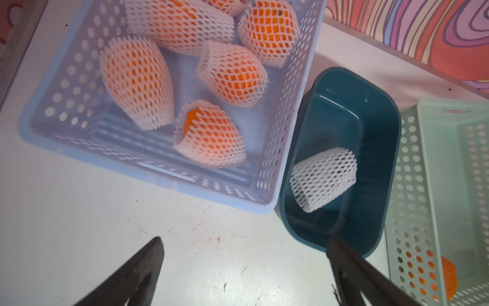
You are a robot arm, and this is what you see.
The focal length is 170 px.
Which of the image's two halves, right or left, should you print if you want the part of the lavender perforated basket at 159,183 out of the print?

right

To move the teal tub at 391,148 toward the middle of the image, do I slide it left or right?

left

